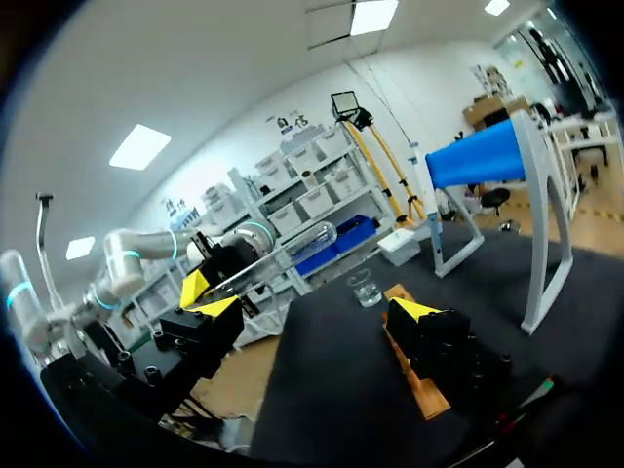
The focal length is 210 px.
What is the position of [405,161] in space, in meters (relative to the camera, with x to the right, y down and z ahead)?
(1.129, -0.853, 2.346)

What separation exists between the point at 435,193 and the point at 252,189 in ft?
7.561

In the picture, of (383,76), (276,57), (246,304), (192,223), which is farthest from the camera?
(383,76)

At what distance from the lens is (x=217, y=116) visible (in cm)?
204.7

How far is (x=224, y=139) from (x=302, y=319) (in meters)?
2.556

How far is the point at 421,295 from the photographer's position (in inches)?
15.99

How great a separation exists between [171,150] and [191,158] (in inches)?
15.82

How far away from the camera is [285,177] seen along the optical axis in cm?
199.0

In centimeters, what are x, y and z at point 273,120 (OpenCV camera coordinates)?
(-54.3, -137.6, 232.9)

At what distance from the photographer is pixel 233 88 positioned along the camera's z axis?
1.728 metres

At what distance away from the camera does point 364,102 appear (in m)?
2.277

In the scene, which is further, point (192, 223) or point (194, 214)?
point (194, 214)

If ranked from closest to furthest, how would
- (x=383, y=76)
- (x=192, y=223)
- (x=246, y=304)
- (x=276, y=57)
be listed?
(x=246, y=304)
(x=276, y=57)
(x=192, y=223)
(x=383, y=76)

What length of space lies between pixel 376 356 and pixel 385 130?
2.607m

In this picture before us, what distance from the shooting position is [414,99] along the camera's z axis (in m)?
2.254

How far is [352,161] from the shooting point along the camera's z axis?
2.189 meters

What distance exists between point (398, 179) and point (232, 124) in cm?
227.1

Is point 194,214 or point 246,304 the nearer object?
point 246,304

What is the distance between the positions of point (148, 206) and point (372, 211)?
11.103ft

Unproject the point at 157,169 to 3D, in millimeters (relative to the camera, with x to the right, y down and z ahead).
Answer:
(-2167, -811, 2109)

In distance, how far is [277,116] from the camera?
232.1 centimetres

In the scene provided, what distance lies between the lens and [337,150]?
6.151ft
